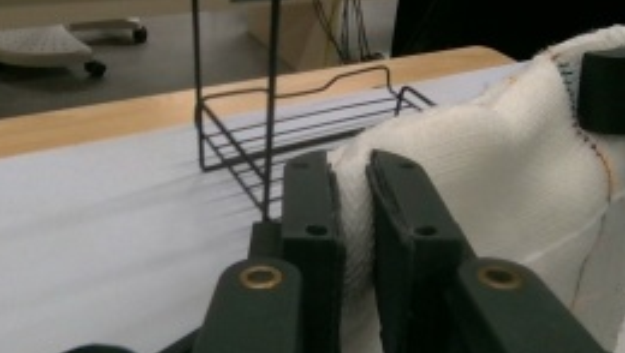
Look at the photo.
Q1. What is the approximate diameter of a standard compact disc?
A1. A standard compact disc is approximately 12 centimetres in diameter.

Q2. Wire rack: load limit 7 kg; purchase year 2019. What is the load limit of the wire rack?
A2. 7 kg

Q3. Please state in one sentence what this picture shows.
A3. The picture shows a dark gripper holding a white cloth above a table, with a black wire rack standing behind it.

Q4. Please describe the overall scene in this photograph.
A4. Two dark gripper fingers are closed on a piece of white fabric with dark stitching along part of its edge. Behind them, a black wire rack stands on a pale surface with a wooden edge. In the background, a grey floor, some cables and part of an object on casters are visible.

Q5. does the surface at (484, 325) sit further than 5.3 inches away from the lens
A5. no

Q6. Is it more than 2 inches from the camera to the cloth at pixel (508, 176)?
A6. yes

